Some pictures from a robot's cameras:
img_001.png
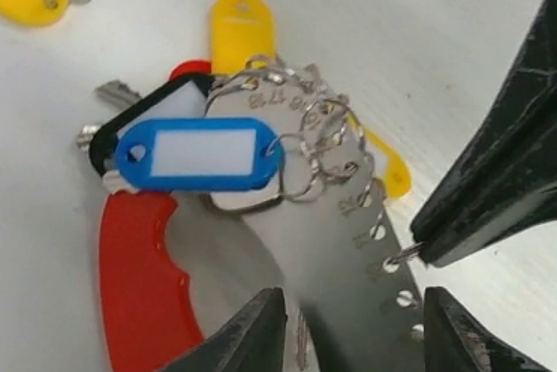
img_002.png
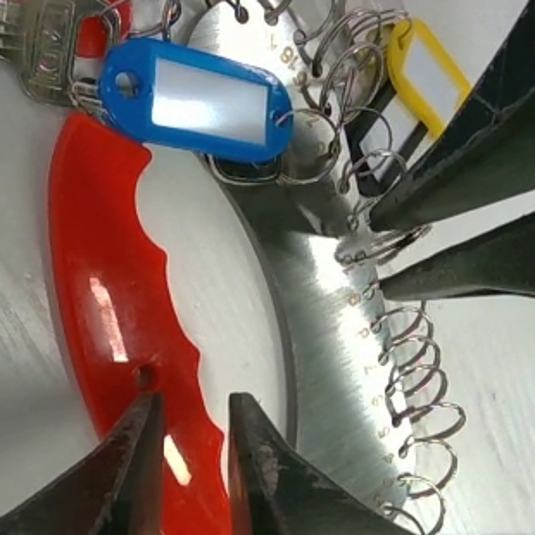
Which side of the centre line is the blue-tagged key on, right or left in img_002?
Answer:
left
